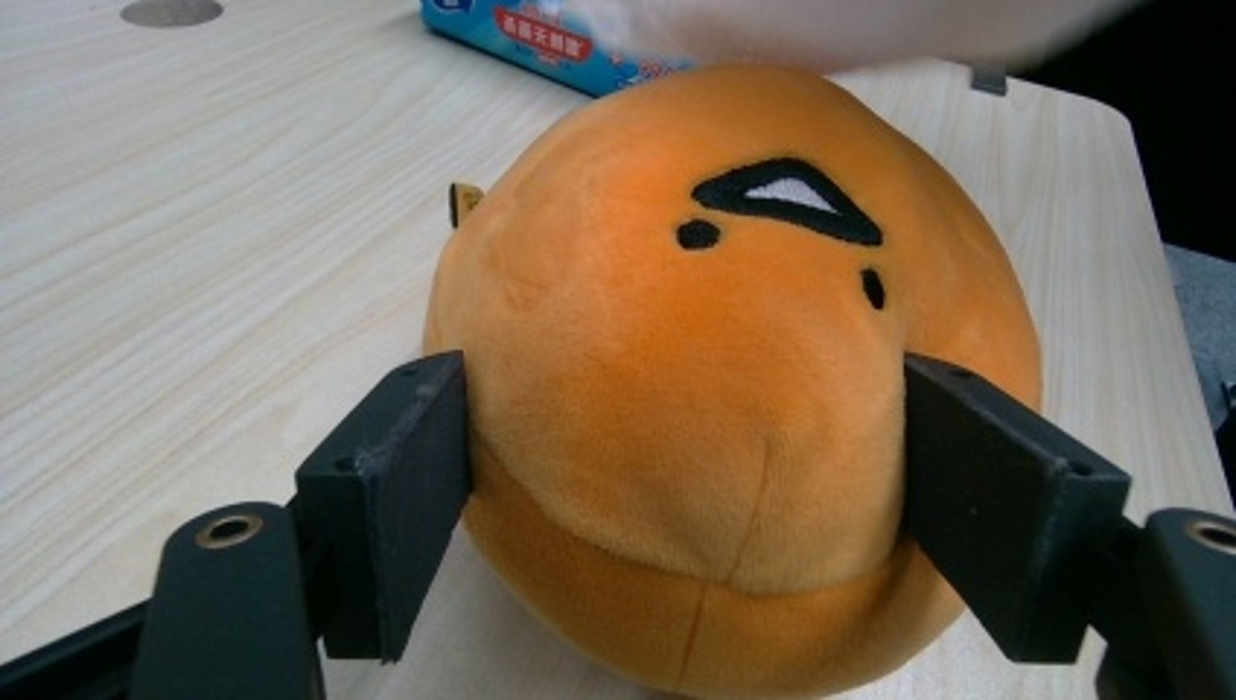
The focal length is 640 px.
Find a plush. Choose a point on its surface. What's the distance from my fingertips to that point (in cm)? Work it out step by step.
Where the fingertips would meet: at (671, 392), depth ≈ 11.4 cm
Plush: at (724, 243), depth ≈ 8.0 cm
Ahead = object depth - fingertip depth = 8.0 - 11.4 = -3.4 cm
Right of the fingertips ≈ 0.4 cm
Down from the fingertips ≈ -2.1 cm
Distance = √(ahead² + right² + down²) = √((-3.4)² + 0.4² + (-2.1)²) = 4.0 cm
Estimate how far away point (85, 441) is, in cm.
16.4
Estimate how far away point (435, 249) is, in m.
0.232
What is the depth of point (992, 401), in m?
0.075
